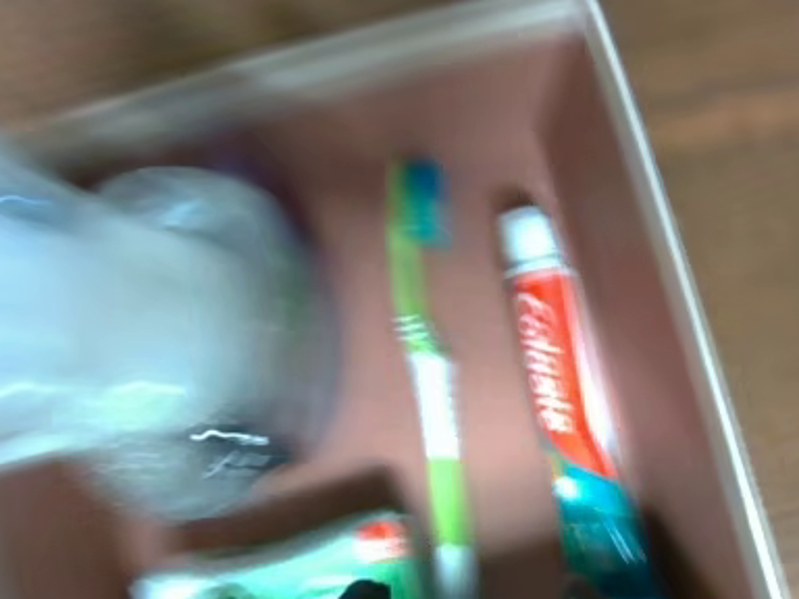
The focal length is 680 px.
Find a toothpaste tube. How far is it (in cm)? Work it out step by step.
Pixel: (598, 510)
Edge pixels: (539, 429), (603, 411)
Size in the image = √((603 − 539)² + (429 − 411)²) = 66 px
True size ≈ 2.5 cm
Depth = focal length × true size ÷ size in the image = 680 × 2.5 ÷ 66 = 25.8 cm
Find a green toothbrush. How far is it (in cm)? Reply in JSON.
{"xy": [413, 177], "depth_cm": 25.8}
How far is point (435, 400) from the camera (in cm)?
25.8
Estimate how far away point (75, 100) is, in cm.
26.4
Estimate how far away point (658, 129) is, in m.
0.263
